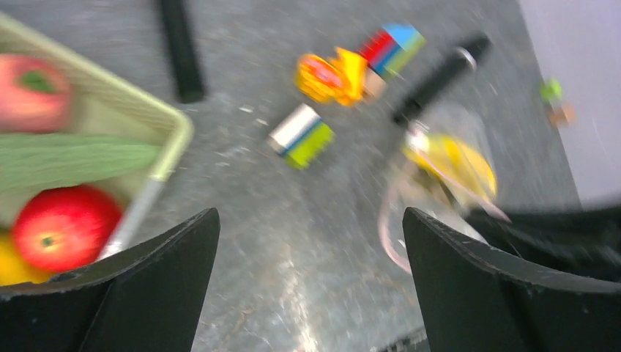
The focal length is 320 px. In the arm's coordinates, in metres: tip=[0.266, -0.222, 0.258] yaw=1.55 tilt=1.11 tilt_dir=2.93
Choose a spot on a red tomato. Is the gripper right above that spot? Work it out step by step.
Red tomato: at (63, 227)
Spot straight below the gripper: (239, 229)
Error right in the image ≈ -0.151 m
Error up in the image ≈ -0.001 m
Image right, in the arm's axes = (cos(yaw), sin(yaw)) = (cos(1.55), sin(1.55)) = (0.021, 1.000)
Image up, in the arm's axes = (-sin(yaw), cos(yaw)) = (-1.000, 0.021)
Move = error right × image right + error up × image up = -0.151 × (0.021, 1.000) + (-0.001) × (-1.000, 0.021) = (-0.002, -0.151) m
Goal = tip + move = (0.266, -0.222) + (-0.002, -0.151) = (0.264, -0.373) m
Length of the move = √((-0.002)² + (-0.151)²) = 0.151 m
Lined up (within 0.02 m)? 0.151 ≥ 0.02, so no
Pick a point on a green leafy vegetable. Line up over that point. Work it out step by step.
Green leafy vegetable: at (73, 158)
Spot straight below the gripper: (239, 229)
Error right in the image ≈ -0.147 m
Error up in the image ≈ 0.054 m
Image right, in the arm's axes = (cos(yaw), sin(yaw)) = (cos(1.55), sin(1.55)) = (0.021, 1.000)
Image up, in the arm's axes = (-sin(yaw), cos(yaw)) = (-1.000, 0.021)
Move = error right × image right + error up × image up = -0.147 × (0.021, 1.000) + 0.054 × (-1.000, 0.021) = (-0.057, -0.146) m
Goal = tip + move = (0.266, -0.222) + (-0.057, -0.146) = (0.209, -0.368) m
Length of the move = √((-0.057)² + (-0.146)²) = 0.157 m
Lined up before moving (within 0.02 m)? 0.157 ≥ 0.02, so no
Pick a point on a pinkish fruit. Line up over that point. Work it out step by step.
Pinkish fruit: at (33, 91)
Spot straight below the gripper: (239, 229)
Error right in the image ≈ -0.187 m
Error up in the image ≈ 0.113 m
Image right, in the arm's axes = (cos(yaw), sin(yaw)) = (cos(1.55), sin(1.55)) = (0.021, 1.000)
Image up, in the arm's axes = (-sin(yaw), cos(yaw)) = (-1.000, 0.021)
Move = error right × image right + error up × image up = -0.187 × (0.021, 1.000) + 0.113 × (-1.000, 0.021) = (-0.117, -0.185) m
Goal = tip + move = (0.266, -0.222) + (-0.117, -0.185) = (0.149, -0.407) m
Length of the move = √((-0.117)² + (-0.185)²) = 0.219 m
Lined up before moving (within 0.02 m)? 0.219 ≥ 0.02, so no
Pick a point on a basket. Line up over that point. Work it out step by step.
Basket: at (172, 121)
Spot straight below the gripper: (239, 229)
Error right in the image ≈ -0.077 m
Error up in the image ≈ 0.099 m
Image right, in the arm's axes = (cos(yaw), sin(yaw)) = (cos(1.55), sin(1.55)) = (0.021, 1.000)
Image up, in the arm's axes = (-sin(yaw), cos(yaw)) = (-1.000, 0.021)
Move = error right × image right + error up × image up = -0.077 × (0.021, 1.000) + 0.099 × (-1.000, 0.021) = (-0.101, -0.075) m
Goal = tip + move = (0.266, -0.222) + (-0.101, -0.075) = (0.165, -0.297) m
Length of the move = √((-0.101)² + (-0.075)²) = 0.126 m
Lined up before moving (within 0.02 m)? 0.126 ≥ 0.02, so no
